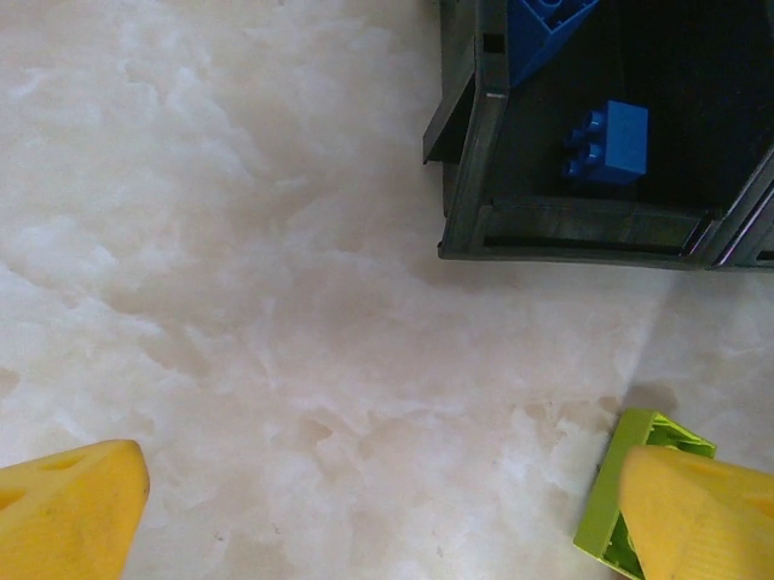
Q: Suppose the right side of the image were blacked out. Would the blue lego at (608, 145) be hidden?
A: yes
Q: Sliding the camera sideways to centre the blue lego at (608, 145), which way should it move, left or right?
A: right
